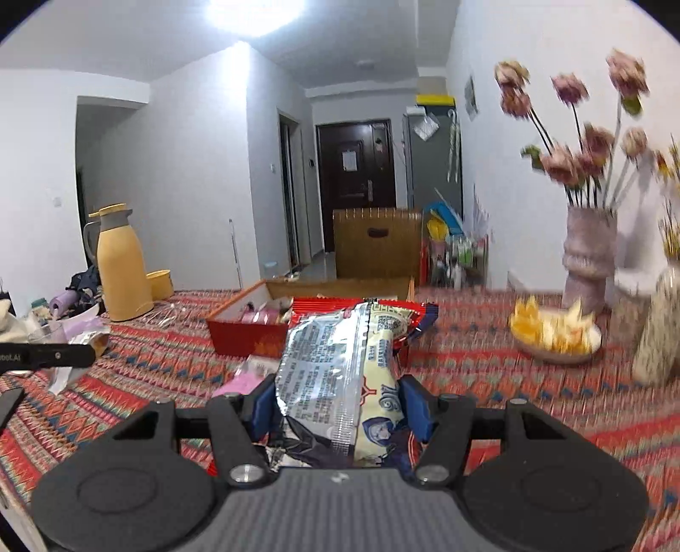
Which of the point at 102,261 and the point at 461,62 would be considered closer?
the point at 102,261

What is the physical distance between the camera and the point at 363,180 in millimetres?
4614

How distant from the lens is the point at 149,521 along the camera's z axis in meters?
0.036

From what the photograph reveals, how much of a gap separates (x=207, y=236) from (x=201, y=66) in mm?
1910

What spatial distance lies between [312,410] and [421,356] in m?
0.384

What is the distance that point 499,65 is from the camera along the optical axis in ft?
1.428

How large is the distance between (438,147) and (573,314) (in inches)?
109.66

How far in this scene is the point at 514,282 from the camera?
1379mm

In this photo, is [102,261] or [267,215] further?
[267,215]

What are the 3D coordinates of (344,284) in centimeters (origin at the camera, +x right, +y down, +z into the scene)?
(0.4, -4.6, 65.5)

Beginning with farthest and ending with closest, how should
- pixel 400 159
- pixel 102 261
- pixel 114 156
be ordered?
pixel 400 159 → pixel 114 156 → pixel 102 261

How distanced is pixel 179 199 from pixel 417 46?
2974mm

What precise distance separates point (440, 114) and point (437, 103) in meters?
0.166

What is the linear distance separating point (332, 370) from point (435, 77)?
4.056 metres

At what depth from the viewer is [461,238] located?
6.687 feet

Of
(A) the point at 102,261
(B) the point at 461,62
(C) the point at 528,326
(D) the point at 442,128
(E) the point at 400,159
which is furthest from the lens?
(E) the point at 400,159

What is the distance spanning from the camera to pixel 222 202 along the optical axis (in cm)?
285.7

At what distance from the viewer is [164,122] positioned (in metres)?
2.646

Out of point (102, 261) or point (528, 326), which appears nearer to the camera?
point (528, 326)

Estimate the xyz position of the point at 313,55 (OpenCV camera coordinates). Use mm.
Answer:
(-337, -2932, 2832)

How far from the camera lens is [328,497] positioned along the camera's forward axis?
0.050m

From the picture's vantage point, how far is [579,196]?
508mm

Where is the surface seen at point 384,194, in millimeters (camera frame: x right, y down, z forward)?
(660, -1725, 4631)
